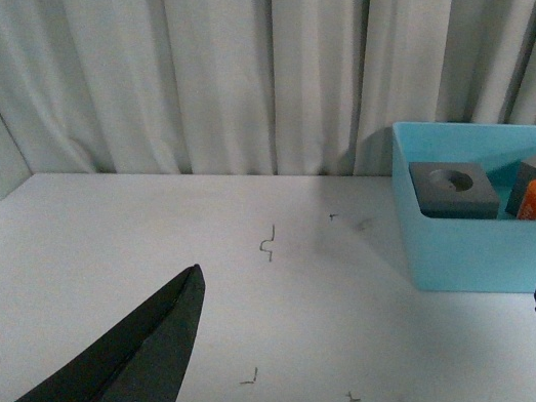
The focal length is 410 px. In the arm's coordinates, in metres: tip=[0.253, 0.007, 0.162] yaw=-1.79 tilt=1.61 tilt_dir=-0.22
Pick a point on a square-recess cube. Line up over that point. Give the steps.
Square-recess cube: pixel (451, 189)
Where the gripper would land: below the picture
Gap right in the picture: about 0.146 m
Gap up in the picture: about 0.344 m
Picture right, in the arm's axes = (cos(yaw), sin(yaw)) = (cos(-1.79), sin(-1.79)) = (-0.217, -0.976)
Picture up, in the arm's axes = (-sin(yaw), cos(yaw)) = (0.976, -0.217)
Move = gap right * picture right + gap up * picture up = 0.146 * (-0.217, -0.976) + 0.344 * (0.976, -0.217) = (0.304, -0.217) m
New position = tip + move = (0.253, 0.007) + (0.304, -0.217) = (0.557, -0.210) m
Length of the move = sqrt(0.304^2 + (-0.217)^2) = 0.374 m
Lined up before moving (within 0.02 m)? 0.374 >= 0.02, so no
